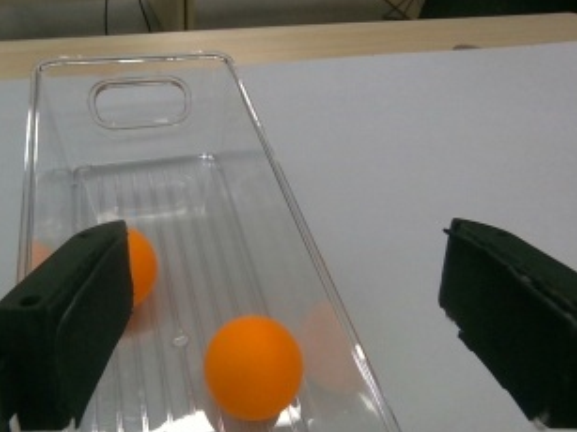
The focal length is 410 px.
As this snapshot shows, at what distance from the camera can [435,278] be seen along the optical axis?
24.5 centimetres

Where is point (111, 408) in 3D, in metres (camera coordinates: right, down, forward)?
(-0.077, 0.084, 0.169)

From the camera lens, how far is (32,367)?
0.06 m

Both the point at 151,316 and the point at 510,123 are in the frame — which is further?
the point at 510,123

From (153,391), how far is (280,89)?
0.25 meters

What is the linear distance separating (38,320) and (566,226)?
12.81 inches

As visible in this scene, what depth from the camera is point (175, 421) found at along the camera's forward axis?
0.559 feet

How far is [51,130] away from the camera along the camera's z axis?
0.20 meters

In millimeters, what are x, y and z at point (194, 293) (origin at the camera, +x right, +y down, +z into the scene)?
(-49, 41, 209)

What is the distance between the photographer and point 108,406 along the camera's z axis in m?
0.17

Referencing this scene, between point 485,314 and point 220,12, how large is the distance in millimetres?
1550

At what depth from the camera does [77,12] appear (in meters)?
1.36

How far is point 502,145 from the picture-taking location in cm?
34.1

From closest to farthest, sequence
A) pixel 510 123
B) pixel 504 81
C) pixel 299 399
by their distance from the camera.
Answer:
pixel 299 399 < pixel 510 123 < pixel 504 81

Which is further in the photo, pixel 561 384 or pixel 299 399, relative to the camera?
pixel 299 399

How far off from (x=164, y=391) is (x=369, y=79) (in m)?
0.30

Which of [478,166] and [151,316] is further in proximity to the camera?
[478,166]

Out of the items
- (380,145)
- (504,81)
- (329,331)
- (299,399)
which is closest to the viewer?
(329,331)

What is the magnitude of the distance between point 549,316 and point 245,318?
11.6 centimetres

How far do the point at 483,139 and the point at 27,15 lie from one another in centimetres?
158.5

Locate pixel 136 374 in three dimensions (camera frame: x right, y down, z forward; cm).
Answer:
(-7.0, 7.2, 17.9)

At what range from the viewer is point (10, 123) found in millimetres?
259

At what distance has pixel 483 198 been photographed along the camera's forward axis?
297 millimetres
